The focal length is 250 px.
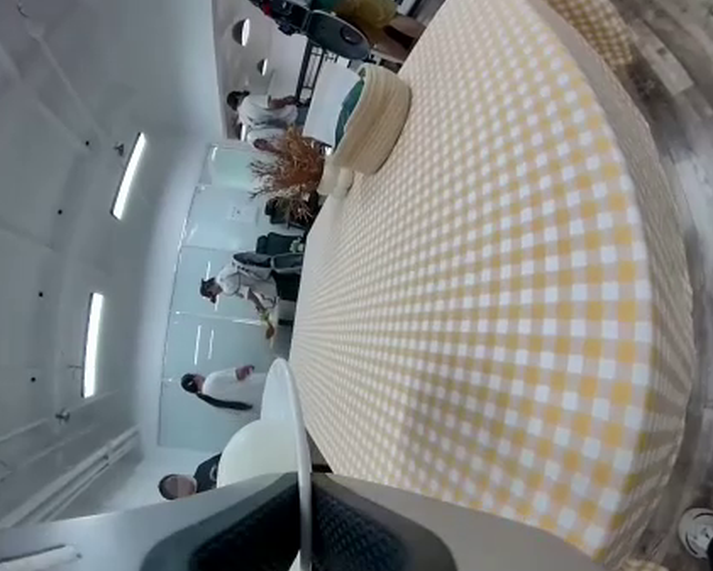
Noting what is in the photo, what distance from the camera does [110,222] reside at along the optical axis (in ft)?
9.497

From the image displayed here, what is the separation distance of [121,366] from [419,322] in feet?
14.511

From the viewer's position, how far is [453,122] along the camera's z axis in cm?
30.0

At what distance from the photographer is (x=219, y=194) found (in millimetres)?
3849

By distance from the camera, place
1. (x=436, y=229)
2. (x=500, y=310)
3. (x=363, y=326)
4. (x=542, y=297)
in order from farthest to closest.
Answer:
(x=363, y=326), (x=436, y=229), (x=500, y=310), (x=542, y=297)

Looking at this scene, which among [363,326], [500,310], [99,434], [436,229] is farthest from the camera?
[99,434]

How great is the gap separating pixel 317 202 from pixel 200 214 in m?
1.874

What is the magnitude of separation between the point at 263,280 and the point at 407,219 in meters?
2.507

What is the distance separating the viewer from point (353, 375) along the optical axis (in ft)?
1.435

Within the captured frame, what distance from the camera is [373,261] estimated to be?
0.465m

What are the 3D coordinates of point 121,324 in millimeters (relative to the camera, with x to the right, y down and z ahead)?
(-3507, 421, 2848)

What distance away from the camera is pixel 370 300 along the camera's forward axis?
44.2 centimetres

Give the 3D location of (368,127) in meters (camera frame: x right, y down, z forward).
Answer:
(0.027, -0.270, 0.427)

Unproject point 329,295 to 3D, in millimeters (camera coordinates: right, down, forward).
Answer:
(-73, 27, 700)

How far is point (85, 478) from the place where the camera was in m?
1.178

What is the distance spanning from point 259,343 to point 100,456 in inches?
103.05

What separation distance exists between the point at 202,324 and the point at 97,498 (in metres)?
2.753

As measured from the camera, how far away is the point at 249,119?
242.7 centimetres

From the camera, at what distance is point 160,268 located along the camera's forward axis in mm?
3263

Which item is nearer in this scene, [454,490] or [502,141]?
[454,490]

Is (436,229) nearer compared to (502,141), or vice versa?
(502,141)

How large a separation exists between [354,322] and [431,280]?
22.5cm

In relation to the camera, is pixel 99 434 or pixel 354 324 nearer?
pixel 354 324
